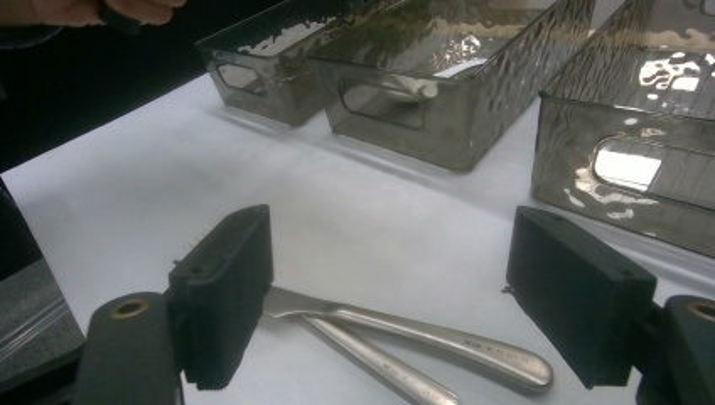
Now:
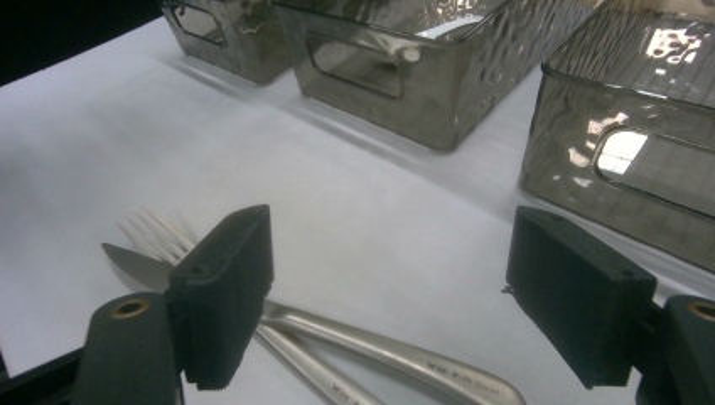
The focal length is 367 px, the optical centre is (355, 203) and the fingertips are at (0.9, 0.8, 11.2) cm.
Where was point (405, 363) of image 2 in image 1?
[445, 343]
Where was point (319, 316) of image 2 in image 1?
[367, 309]
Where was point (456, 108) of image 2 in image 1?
[470, 134]
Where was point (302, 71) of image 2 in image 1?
[333, 112]
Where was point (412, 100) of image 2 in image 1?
[432, 130]
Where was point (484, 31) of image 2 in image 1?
[490, 69]
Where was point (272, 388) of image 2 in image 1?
[330, 371]
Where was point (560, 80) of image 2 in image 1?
[556, 103]
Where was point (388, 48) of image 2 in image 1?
[410, 87]
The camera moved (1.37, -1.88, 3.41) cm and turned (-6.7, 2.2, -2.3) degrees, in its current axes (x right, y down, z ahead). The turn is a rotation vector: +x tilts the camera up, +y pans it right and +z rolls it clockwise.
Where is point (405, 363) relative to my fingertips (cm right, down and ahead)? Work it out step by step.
Match in image 1: (445, 343)
Lens distortion: small
With the camera's turn undone = (445, 343) rotated by (6.7, -2.2, 2.3) degrees = (423, 298)
Shift in y = 298 - 363 = -65 px
Pixels from centre = 298 - 203 = 95 px
Depth = (focal length * move down - pixels from centre * move ahead) / shift = (367 * (-1.88) - 95 * 3.41) / (-65) = (-689.96 - 323.95) / (-65) = -1013.91 / (-65) = 15.6 cm
Right of the camera = (x - centre x) * depth / focal length = (405 - 355) * 15.6 / 367 = 2.1 cm
Down from the camera = (y - centre y) * depth / focal length = (363 - 203) * 15.6 / 367 = 6.8 cm
From the fingertips = (right, down, depth) - fingertips = (2.1, 6.8, 15.6) - (0.9, 0.8, 11.2) = (1.2, 6.0, 4.4) cm
Is that point where the fingertips would close? no
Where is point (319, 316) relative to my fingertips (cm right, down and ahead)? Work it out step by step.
Match in image 1: (367, 309)
Lens distortion: small
With the camera's turn undone = (367, 309) rotated by (6.7, -2.2, 2.3) degrees = (349, 264)
Shift in y = 264 - 316 = -52 px
Pixels from centre = 264 - 203 = 61 px
Depth = (focal length * move down - pixels from centre * move ahead) / shift = (367 * (-1.88) - 61 * 3.41) / (-52) = (-689.96 - 208.01) / (-52) = -897.97 / (-52) = 17.3 cm
Right of the camera = (x - centre x) * depth / focal length = (319 - 355) * 17.3 / 367 = -1.7 cm
Down from the camera = (y - centre y) * depth / focal length = (316 - 203) * 17.3 / 367 = 5.3 cm
From the fingertips = (right, down, depth) - fingertips = (-1.7, 5.3, 17.3) - (0.9, 0.8, 11.2) = (-2.6, 4.5, 6.1) cm
Is that point where the fingertips would close? no
